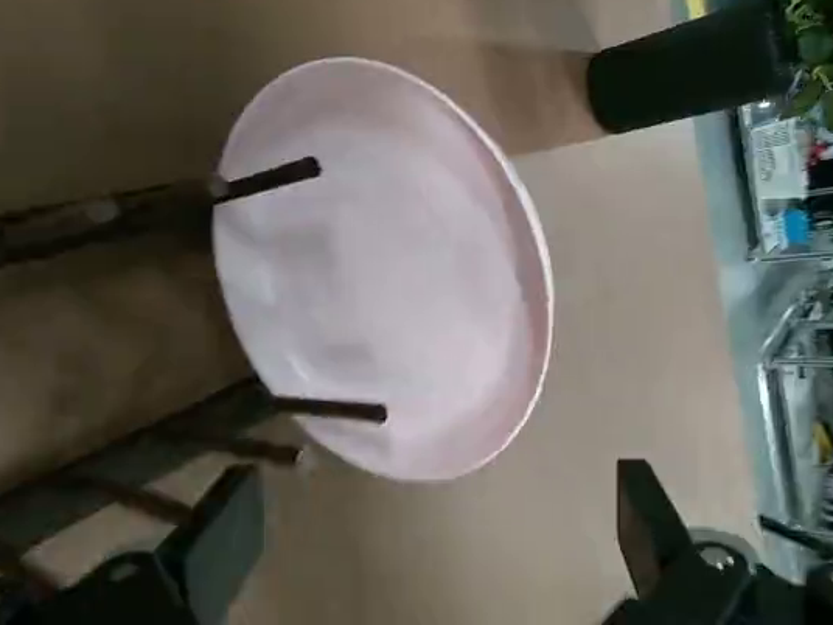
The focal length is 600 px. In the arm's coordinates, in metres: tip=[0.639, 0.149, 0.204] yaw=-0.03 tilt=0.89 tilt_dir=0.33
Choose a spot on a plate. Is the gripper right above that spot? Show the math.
Plate: at (389, 279)
Spot straight below the gripper: (146, 415)
Error right in the picture: about 0.054 m
Error up in the picture: about 0.061 m
Picture right, in the arm's axes = (cos(yaw), sin(yaw)) = (cos(-0.03), sin(-0.03)) = (1.000, -0.030)
Picture up, in the arm's axes = (-sin(yaw), cos(yaw)) = (0.030, 1.000)
Move = error right * picture right + error up * picture up = 0.054 * (1.000, -0.030) + 0.061 * (0.030, 1.000) = (0.056, 0.059) m
New position = tip + move = (0.639, 0.149) + (0.056, 0.059) = (0.695, 0.208) m
Distance to move = sqrt(0.056^2 + 0.059^2) = 0.081 m
Lined up (within 0.02 m)? 0.081 >= 0.02, so no
